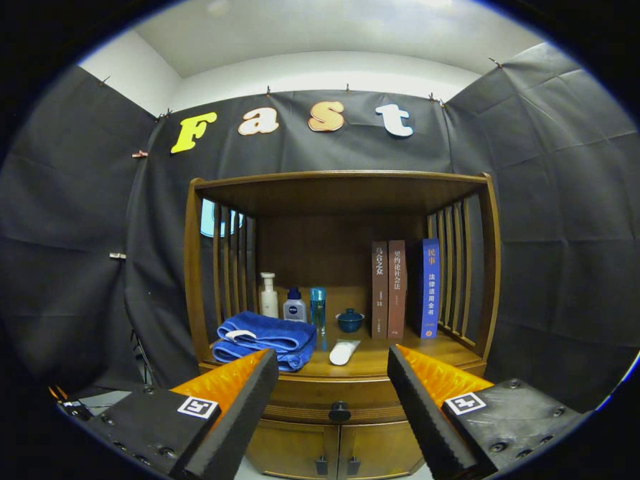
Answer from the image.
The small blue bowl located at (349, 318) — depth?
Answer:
Somewhere near 54.8 centimeters.
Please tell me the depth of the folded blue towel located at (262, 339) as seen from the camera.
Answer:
I'd estimate 38.3 centimeters.
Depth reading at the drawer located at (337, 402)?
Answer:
Its depth is about 29.4 centimeters.
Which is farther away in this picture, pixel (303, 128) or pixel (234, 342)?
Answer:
Pixel (303, 128) sits farther back.
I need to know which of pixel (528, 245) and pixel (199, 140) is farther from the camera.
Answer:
Pixel (199, 140) is farther.
